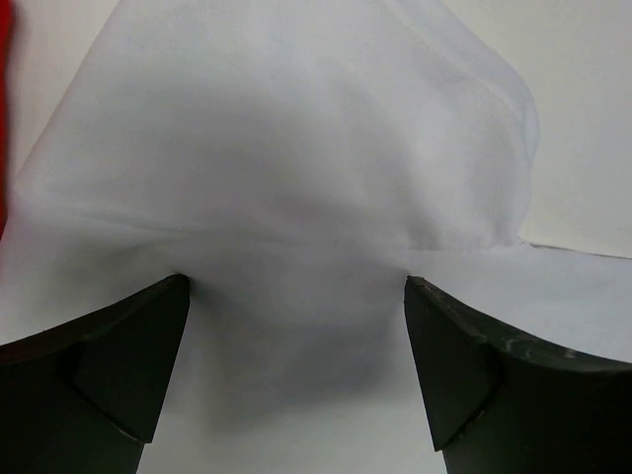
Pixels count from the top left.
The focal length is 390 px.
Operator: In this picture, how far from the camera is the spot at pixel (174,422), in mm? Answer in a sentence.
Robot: The depth is 167 millimeters.
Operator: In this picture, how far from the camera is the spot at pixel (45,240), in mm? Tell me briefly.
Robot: Looks like 142 millimeters.
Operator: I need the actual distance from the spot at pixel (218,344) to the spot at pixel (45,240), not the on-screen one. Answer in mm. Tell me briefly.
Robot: ~76 millimeters
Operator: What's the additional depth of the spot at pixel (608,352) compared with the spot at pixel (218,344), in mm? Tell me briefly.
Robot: Close to 27 millimeters.
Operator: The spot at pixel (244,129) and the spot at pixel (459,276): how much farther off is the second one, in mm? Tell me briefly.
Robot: Roughly 26 millimeters farther from the camera.
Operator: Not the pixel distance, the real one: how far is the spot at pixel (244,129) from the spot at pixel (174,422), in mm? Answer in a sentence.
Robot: They're about 127 millimeters apart.
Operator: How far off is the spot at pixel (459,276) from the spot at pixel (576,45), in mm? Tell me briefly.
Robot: approx 101 millimeters
